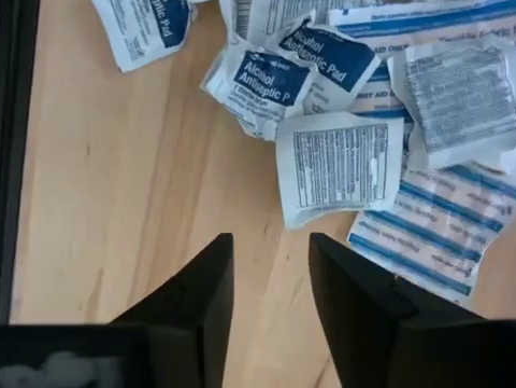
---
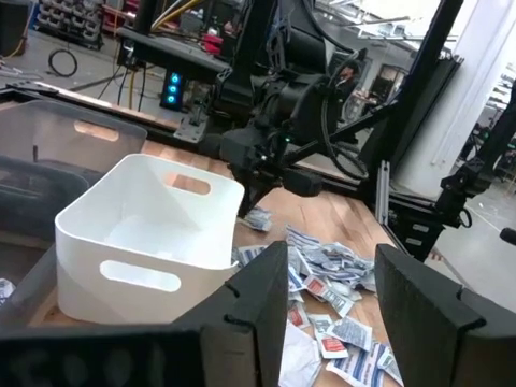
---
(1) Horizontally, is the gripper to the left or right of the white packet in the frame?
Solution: left
